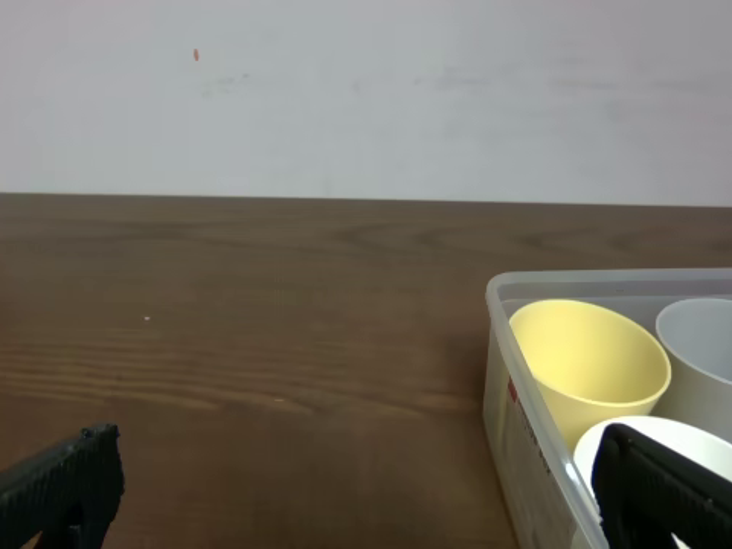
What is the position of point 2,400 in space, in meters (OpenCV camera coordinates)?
(-0.241, 0.083, 0.318)

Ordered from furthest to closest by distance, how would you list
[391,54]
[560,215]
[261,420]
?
[560,215] > [391,54] > [261,420]

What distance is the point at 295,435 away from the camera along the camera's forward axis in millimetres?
302

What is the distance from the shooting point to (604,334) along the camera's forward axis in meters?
0.265

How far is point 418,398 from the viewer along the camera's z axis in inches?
13.03

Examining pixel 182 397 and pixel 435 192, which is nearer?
pixel 182 397

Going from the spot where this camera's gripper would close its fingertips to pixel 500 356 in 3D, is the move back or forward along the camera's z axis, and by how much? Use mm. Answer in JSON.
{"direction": "forward", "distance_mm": 142}

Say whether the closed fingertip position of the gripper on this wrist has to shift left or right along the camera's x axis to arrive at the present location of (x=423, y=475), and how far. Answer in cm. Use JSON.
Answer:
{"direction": "right", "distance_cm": 3.6}

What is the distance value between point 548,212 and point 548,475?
44.7 centimetres

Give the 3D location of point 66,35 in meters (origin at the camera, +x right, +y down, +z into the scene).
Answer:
(-0.317, -0.252, 0.511)

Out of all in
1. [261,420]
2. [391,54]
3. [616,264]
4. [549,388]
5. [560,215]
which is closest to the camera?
[549,388]

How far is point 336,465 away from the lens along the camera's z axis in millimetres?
285

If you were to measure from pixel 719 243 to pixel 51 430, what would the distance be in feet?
2.032

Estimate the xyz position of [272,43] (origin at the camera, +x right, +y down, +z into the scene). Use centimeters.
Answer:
(-9.8, -24.0, 51.1)

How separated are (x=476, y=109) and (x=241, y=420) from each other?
410 millimetres

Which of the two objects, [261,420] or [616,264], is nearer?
[261,420]

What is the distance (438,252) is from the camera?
494mm

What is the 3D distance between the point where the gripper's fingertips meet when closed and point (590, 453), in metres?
0.139

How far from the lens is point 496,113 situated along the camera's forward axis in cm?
54.7

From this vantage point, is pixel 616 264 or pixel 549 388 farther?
pixel 616 264

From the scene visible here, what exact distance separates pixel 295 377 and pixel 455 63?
36.9 centimetres

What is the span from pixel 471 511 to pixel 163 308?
28.5 cm

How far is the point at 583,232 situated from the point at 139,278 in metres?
0.453

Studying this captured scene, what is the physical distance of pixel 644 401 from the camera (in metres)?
0.212

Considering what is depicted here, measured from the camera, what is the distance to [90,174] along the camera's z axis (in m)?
0.591

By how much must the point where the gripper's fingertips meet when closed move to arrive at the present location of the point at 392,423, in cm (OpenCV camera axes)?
(2.0, 6.0, 21.7)

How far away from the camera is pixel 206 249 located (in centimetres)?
49.4
